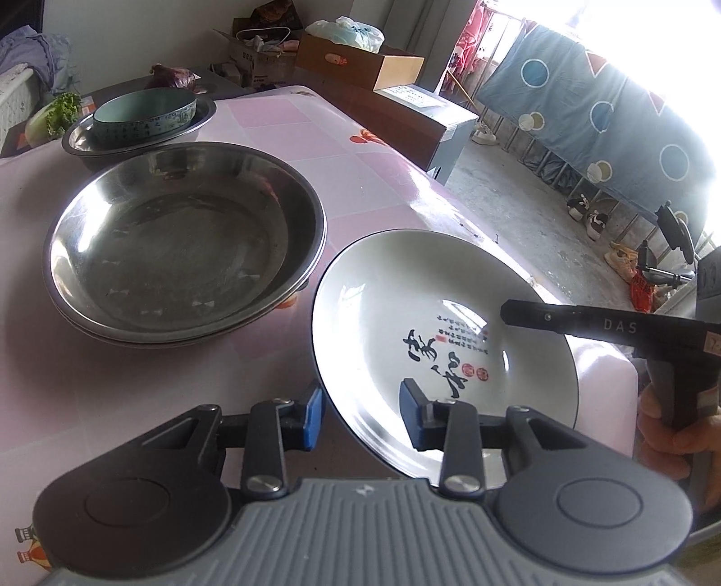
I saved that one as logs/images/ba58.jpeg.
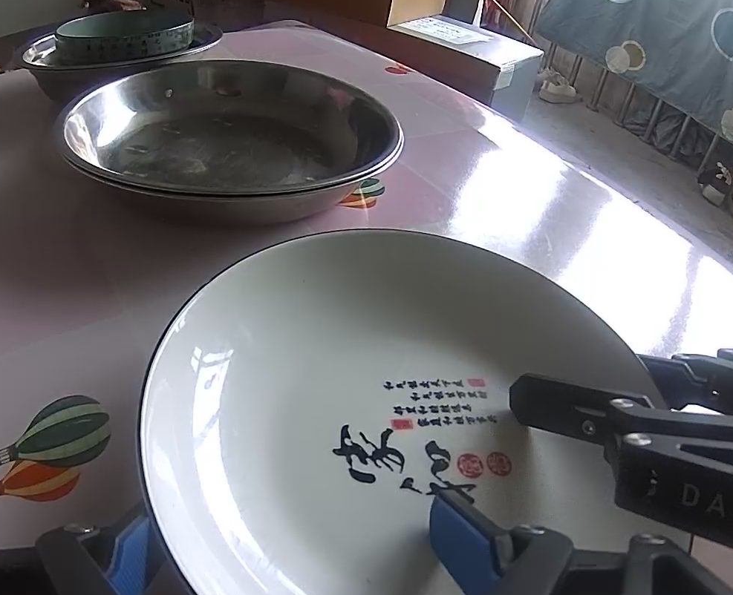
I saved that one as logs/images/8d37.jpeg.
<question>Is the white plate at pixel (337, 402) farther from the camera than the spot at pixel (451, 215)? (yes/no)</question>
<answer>no</answer>
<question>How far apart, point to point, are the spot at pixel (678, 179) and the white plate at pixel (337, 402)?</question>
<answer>226.8 centimetres</answer>
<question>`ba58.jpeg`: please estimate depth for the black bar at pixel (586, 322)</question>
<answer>16.8 centimetres</answer>
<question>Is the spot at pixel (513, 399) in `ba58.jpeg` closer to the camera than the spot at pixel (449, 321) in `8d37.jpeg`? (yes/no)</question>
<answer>yes</answer>
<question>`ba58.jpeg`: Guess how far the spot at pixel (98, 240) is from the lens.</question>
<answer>17.9 centimetres</answer>
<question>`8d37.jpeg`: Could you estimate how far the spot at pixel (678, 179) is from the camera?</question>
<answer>197.5 centimetres</answer>
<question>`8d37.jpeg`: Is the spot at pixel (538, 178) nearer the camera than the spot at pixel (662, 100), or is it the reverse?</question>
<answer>the spot at pixel (538, 178)</answer>
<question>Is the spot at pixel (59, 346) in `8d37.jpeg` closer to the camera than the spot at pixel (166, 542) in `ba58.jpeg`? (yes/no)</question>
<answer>no</answer>
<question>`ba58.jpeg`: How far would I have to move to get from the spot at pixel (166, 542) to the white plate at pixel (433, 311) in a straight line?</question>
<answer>19.6 centimetres</answer>
